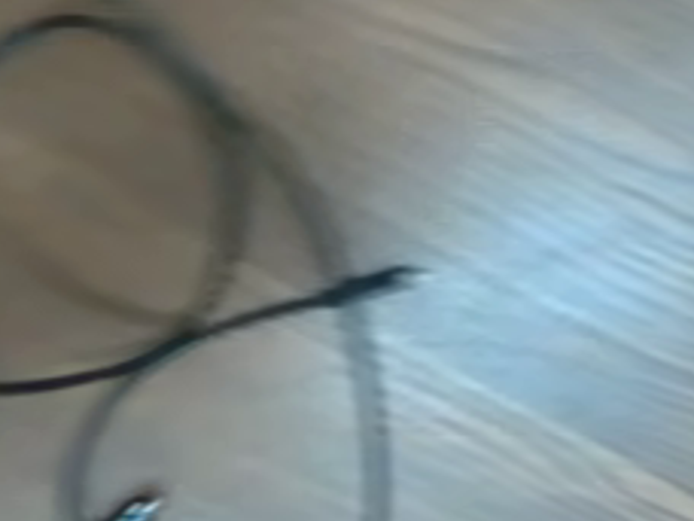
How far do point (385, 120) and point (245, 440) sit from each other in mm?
139

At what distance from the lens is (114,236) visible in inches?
15.53

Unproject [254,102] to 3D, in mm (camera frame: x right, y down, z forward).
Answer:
(-36, -63, 392)

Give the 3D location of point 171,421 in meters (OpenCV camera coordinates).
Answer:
(-0.069, 0.063, 0.400)

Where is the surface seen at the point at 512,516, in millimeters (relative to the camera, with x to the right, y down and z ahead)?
(68, 104, 407)

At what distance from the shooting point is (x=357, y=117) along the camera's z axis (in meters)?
0.394

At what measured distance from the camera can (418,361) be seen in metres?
0.401

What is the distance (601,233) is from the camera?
399 millimetres

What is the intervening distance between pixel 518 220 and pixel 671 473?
0.123 meters

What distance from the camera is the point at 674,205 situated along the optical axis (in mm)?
400

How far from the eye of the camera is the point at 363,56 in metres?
0.392

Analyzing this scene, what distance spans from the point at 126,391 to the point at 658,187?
229 mm

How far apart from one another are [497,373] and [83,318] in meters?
0.166

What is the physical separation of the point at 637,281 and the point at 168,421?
19.7 centimetres

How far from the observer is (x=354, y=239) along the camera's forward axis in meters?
0.397

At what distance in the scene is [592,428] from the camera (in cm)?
40.5

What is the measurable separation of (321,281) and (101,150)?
100 mm

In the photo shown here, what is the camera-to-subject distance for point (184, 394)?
0.400 m
